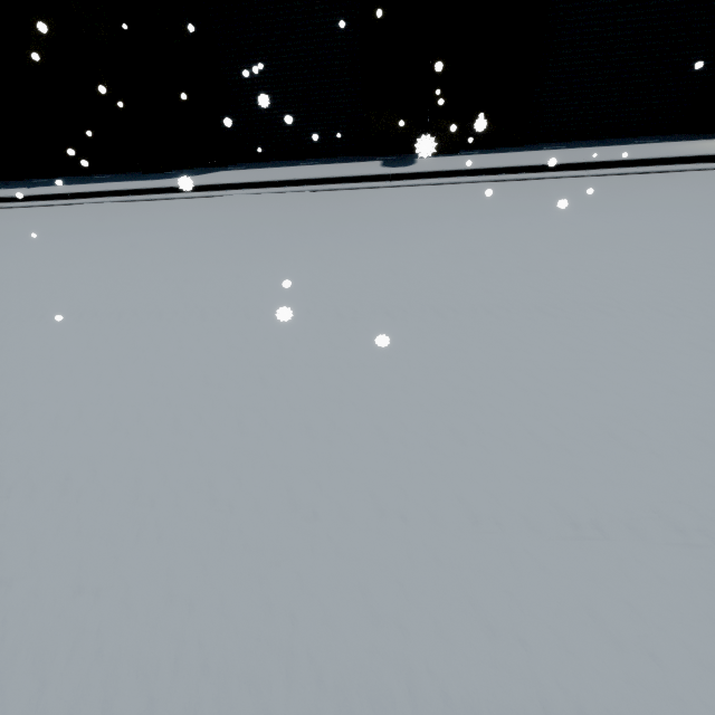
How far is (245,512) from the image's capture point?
8.62ft

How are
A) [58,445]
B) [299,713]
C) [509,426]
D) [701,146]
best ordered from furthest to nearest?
[701,146] > [58,445] > [509,426] > [299,713]

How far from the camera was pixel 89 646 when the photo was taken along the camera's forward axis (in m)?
2.06

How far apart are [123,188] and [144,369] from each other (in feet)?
32.1

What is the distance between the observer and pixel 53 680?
195cm

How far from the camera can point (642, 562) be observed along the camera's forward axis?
2.18 m

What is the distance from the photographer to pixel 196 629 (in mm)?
2080

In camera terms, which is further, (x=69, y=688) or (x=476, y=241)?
(x=476, y=241)

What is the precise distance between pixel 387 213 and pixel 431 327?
4557mm

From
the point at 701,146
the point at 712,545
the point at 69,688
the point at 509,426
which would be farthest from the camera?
the point at 701,146

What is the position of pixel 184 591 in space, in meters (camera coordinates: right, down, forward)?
(-1.08, 1.47, 2.25)

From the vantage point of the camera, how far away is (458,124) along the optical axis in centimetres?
1082

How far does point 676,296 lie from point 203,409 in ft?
18.6

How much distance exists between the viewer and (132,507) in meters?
2.74

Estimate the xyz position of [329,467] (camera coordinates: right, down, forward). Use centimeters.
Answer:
(-23, 89, 288)

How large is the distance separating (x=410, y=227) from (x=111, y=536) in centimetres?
659

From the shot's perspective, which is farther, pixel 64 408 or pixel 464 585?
pixel 64 408

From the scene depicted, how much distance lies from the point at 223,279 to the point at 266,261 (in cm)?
84

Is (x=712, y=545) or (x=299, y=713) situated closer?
(x=299, y=713)

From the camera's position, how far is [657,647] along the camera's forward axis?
187 cm

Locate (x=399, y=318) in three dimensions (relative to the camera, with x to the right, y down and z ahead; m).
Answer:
(0.53, -0.49, 4.51)

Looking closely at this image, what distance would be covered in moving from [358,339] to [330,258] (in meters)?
2.51

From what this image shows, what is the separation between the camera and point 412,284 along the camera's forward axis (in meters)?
5.21
